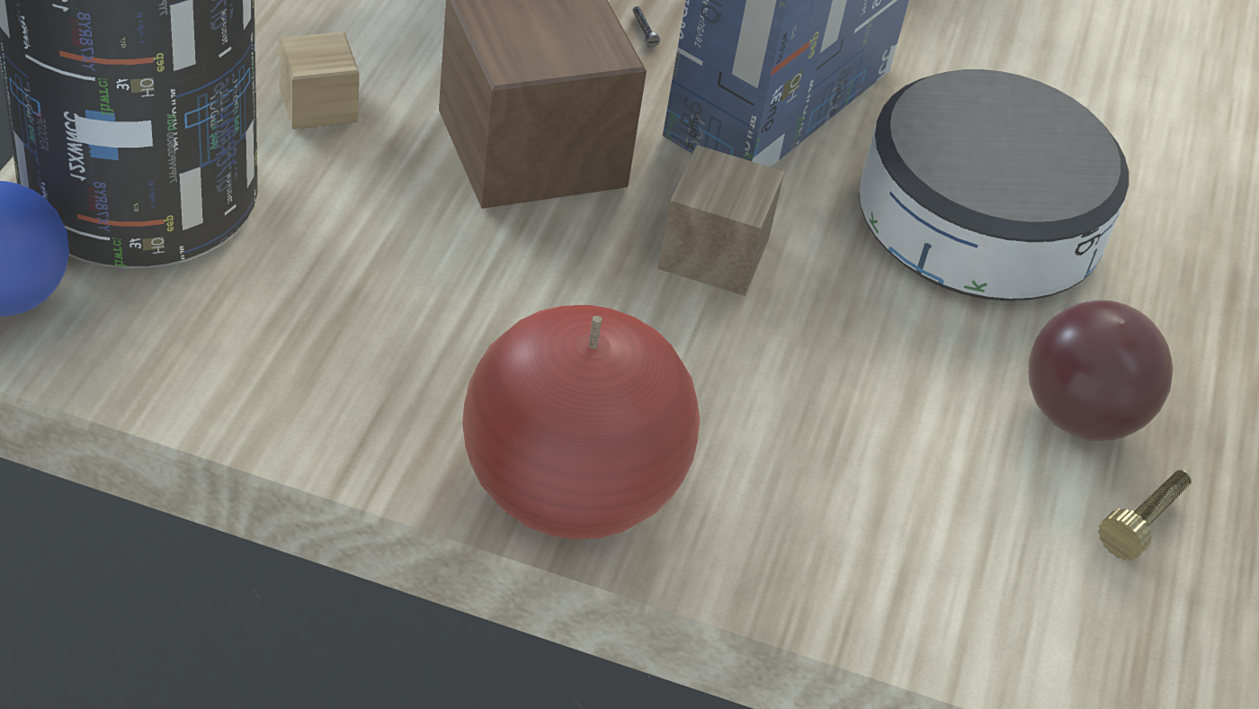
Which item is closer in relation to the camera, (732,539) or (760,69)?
(732,539)

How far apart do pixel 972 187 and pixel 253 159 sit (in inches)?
8.96

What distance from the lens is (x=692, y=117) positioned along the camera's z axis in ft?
2.199

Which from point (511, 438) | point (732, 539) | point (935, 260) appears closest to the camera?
point (511, 438)

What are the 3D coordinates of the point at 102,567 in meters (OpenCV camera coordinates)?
(-0.389, 0.157, 1.461)

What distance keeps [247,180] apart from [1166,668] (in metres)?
0.310

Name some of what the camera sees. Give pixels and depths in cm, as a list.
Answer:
- bolt [1133,525]: 56.8 cm
- cube [720,219]: 61.7 cm

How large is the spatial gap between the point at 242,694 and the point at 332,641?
0.252 feet

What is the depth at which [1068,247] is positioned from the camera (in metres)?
0.631

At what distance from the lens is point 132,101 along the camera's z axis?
1.832 ft

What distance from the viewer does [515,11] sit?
64.0cm

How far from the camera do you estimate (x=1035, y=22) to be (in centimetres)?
76.0

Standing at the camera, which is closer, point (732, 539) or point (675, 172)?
point (732, 539)

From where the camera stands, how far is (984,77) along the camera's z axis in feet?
2.208

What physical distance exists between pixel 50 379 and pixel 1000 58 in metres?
0.369

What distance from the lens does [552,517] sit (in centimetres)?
52.9

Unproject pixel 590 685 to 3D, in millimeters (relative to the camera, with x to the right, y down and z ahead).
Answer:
(-29, 241, 1441)

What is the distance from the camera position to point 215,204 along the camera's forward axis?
60.3 centimetres
